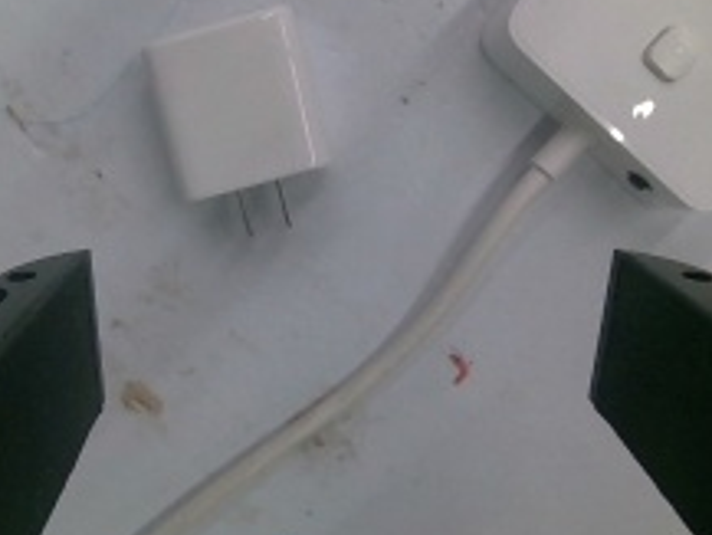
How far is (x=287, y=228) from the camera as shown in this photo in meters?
0.240

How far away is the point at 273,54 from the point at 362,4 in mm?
39

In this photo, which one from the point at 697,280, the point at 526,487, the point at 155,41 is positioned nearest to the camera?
the point at 697,280

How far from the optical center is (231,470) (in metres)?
0.250

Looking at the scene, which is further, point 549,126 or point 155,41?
point 549,126

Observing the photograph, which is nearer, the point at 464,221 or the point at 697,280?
the point at 697,280

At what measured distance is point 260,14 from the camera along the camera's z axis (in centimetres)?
21.1

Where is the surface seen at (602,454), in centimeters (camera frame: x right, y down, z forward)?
(8.6, 6.7, 26.0)

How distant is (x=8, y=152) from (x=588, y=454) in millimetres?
227

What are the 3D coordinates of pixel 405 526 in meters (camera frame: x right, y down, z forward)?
(0.017, 0.094, 0.259)

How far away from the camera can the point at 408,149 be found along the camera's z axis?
0.239 m

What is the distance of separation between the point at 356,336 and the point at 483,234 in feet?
0.180

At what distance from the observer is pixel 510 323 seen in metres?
0.250

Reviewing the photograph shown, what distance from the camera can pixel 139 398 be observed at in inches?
9.67

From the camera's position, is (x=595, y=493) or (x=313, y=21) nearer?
(x=313, y=21)

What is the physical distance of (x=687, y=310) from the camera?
0.095 m

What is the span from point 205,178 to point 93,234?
49 mm

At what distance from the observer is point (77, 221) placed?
23.5 centimetres

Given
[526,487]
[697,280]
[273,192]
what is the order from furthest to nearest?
1. [526,487]
2. [273,192]
3. [697,280]

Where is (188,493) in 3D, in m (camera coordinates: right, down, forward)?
(-0.061, 0.082, 0.252)

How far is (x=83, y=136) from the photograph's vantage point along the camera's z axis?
231mm

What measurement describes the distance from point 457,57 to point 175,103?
92 millimetres

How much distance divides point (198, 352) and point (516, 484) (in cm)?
12.3
